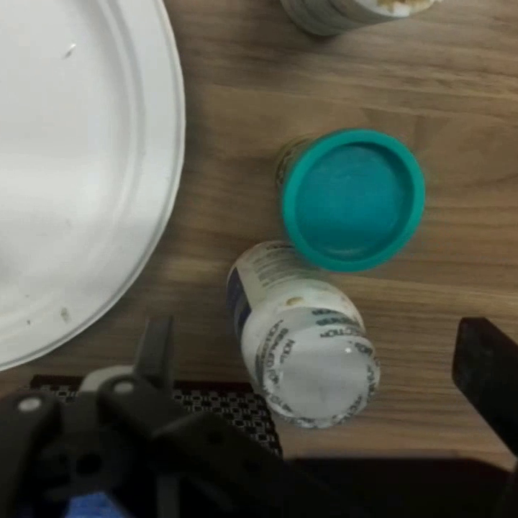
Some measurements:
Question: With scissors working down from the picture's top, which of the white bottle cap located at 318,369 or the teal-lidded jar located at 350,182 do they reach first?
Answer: The teal-lidded jar

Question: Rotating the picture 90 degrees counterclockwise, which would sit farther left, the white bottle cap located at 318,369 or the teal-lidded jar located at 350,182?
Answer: The teal-lidded jar

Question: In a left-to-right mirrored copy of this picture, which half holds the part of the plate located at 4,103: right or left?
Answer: Right

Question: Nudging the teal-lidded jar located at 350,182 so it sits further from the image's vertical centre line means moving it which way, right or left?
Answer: Right

